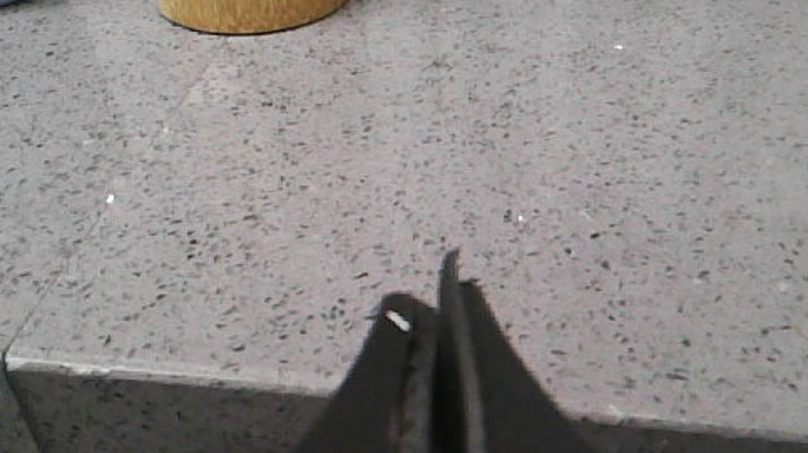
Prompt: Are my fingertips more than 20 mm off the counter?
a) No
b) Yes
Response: b

